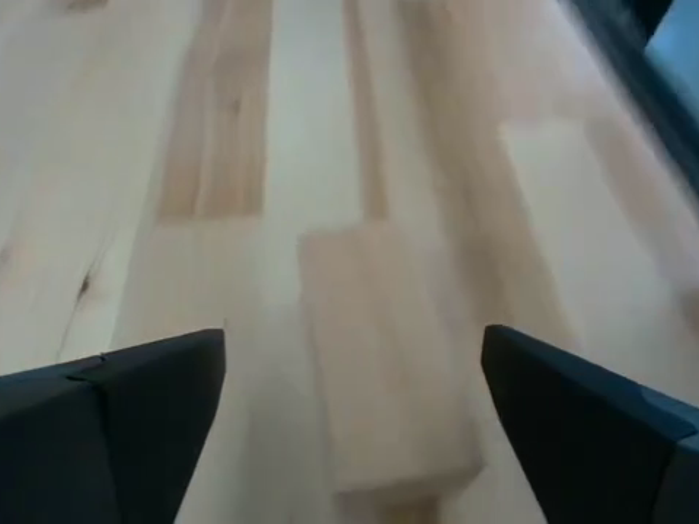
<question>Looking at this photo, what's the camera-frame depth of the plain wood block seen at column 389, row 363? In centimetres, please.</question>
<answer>Roughly 12.7cm.</answer>
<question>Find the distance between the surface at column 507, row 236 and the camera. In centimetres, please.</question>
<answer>Roughly 15.4cm.</answer>
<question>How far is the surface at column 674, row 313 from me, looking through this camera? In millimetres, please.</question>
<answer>Roughly 139mm.</answer>
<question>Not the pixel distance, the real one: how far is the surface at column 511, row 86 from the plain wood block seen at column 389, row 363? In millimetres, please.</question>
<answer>Roughly 134mm.</answer>
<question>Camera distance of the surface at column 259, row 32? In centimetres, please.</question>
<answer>Roughly 22.6cm.</answer>
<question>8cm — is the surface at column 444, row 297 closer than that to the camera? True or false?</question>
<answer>False.</answer>
